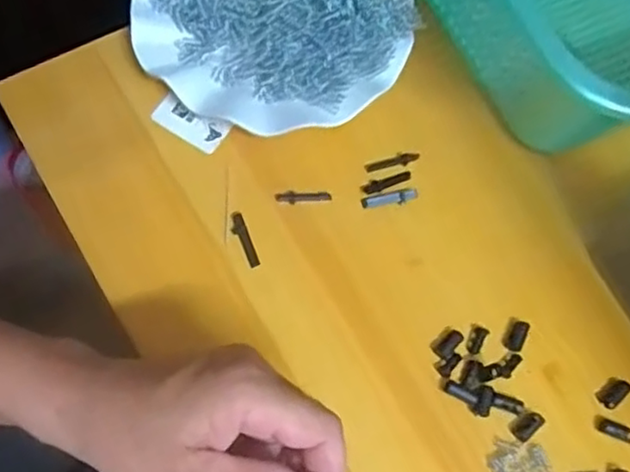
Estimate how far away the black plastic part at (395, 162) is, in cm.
42.6
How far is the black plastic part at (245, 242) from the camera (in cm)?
40.8
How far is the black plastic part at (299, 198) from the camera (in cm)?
41.9
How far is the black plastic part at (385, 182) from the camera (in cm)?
42.1
